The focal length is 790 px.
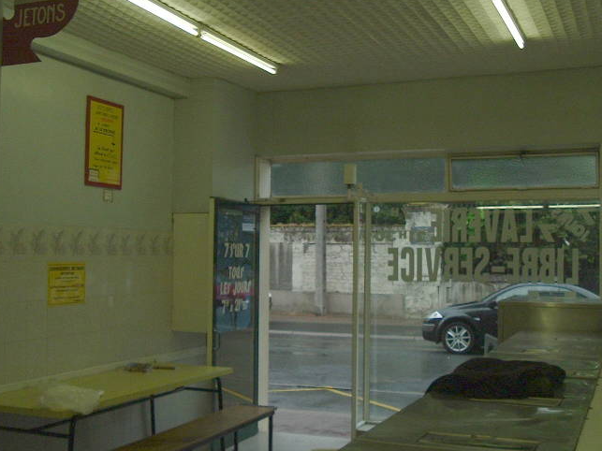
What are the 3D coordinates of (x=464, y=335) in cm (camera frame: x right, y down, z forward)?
(129, 87, 621)

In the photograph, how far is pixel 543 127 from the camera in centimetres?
582

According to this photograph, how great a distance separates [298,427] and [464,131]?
2.97 m

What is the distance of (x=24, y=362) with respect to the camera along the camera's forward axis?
468cm

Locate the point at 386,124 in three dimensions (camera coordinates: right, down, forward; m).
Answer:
(0.69, -0.81, 6.31)

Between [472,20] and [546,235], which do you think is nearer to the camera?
[472,20]

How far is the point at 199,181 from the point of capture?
6150 millimetres

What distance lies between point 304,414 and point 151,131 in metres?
3.19

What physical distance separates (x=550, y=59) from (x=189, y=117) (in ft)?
9.03

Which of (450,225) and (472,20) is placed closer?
(472,20)

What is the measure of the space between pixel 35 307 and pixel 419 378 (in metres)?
3.15

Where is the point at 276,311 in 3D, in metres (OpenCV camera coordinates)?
(-0.55, 1.93, 17.78)

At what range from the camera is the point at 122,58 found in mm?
5433

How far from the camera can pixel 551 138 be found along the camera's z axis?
5.80 meters

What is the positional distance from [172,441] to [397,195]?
2724mm

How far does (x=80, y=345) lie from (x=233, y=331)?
1.55 metres

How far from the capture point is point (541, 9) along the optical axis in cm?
449

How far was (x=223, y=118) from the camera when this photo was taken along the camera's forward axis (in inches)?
247

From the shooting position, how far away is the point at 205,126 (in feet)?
20.2

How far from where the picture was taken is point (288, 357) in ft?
37.8

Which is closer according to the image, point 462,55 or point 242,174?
point 462,55
